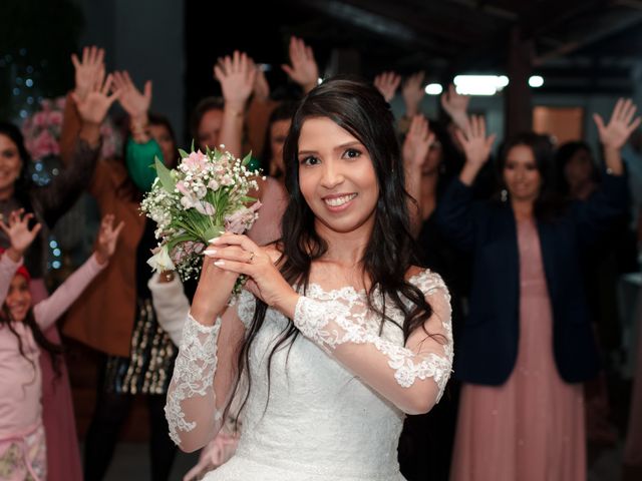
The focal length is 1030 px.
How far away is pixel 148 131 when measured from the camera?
3.88 m

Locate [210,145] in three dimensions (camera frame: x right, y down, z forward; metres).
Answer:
(-0.44, -0.38, 4.08)

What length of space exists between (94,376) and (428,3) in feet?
9.87

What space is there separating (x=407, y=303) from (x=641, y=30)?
5.53 m

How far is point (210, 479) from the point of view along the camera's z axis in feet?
6.81

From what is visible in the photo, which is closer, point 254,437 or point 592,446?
point 254,437

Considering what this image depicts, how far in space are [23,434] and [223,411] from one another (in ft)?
4.61

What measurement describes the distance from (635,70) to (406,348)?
9315 mm

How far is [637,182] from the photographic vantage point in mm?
6922

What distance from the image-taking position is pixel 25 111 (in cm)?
635

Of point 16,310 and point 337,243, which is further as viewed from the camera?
point 16,310

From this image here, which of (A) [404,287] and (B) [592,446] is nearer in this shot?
(A) [404,287]

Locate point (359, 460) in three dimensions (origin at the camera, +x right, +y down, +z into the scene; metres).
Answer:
(0.08, 0.45, 2.08)

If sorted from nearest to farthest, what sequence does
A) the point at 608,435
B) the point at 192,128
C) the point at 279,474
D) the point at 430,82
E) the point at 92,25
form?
the point at 279,474, the point at 192,128, the point at 608,435, the point at 92,25, the point at 430,82

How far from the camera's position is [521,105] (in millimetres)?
5473

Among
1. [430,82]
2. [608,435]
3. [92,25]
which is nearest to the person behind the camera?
[608,435]

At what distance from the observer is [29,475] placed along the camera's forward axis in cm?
327

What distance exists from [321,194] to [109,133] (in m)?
3.41

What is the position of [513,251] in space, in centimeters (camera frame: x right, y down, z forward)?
(69, 4, 370)

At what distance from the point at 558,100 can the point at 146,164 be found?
944cm

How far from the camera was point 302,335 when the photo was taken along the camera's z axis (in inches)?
81.5

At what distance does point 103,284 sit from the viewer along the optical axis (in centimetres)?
396

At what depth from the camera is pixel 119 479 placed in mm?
4473
